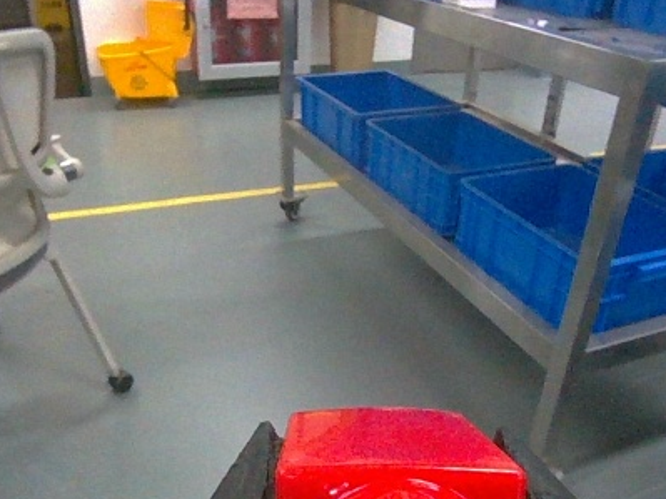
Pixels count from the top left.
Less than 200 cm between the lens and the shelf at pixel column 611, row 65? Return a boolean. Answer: True
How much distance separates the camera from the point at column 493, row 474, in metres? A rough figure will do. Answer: ~0.08 m.
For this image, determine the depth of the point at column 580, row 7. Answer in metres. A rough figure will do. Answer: ~1.41 m.
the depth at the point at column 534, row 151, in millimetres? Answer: ~1749 mm.
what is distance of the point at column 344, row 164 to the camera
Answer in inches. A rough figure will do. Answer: ~78 in.
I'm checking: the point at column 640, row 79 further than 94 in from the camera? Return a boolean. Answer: False
